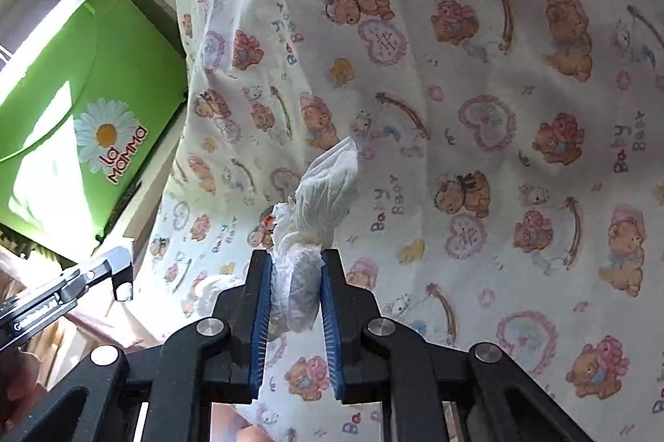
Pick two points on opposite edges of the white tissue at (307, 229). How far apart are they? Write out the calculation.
Actual span ~ 2.3 cm
Edges: (275, 219), (333, 238)
Span in pixels = sqrt((333 - 275)**2 + (238 - 219)**2) = 61 px
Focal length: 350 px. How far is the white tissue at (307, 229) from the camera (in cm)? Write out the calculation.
Depth = focal length * actual span / span in pixels = 350 * 2.3 / 61 = 13.2 cm
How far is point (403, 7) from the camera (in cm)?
15.5
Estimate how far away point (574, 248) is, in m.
0.135
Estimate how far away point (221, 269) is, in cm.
30.6
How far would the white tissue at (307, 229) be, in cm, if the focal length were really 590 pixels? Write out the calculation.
Depth = focal length * actual span / span in pixels = 590 * 2.3 / 61 = 22.2 cm
